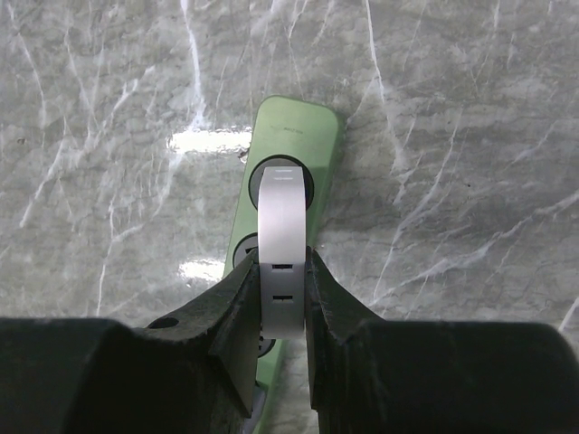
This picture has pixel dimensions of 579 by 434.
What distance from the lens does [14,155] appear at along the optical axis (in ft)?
0.873

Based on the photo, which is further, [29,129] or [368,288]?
[29,129]

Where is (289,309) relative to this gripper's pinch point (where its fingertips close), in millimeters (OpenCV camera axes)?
(4, 4, -64)

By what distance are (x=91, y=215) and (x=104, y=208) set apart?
1.3 cm

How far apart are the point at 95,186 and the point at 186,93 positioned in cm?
9.8

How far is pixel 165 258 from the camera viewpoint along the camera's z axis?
25.3cm

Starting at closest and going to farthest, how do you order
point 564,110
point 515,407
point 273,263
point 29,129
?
point 515,407, point 273,263, point 564,110, point 29,129

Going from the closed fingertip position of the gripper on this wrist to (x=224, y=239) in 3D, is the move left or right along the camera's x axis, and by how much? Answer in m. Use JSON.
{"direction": "left", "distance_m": 0.043}

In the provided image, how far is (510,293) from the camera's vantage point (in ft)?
0.680

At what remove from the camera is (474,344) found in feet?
0.108

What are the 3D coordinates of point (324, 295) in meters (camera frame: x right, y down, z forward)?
(0.008, 0.022, 0.096)

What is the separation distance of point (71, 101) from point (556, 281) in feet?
1.091

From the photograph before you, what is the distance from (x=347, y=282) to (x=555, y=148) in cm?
13.8

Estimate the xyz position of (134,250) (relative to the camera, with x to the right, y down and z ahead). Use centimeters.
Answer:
(-11.8, 2.6, 25.8)

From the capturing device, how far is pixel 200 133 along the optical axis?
0.231m

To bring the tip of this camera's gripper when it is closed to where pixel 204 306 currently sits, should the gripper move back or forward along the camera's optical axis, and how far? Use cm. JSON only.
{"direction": "back", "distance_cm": 6.1}

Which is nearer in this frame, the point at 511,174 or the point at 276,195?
the point at 276,195

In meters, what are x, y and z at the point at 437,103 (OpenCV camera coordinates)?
(0.079, -0.063, 0.198)

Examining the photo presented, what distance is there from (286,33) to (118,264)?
19.9 cm

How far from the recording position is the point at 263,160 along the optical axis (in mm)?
199

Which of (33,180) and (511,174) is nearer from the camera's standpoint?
(511,174)

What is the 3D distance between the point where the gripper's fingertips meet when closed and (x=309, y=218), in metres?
0.056

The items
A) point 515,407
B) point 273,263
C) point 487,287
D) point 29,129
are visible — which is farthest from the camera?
point 29,129

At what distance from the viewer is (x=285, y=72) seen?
0.213 m

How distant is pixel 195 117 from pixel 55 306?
0.196 m

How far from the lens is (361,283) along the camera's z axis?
0.226 m

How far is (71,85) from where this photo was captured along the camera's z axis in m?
0.245
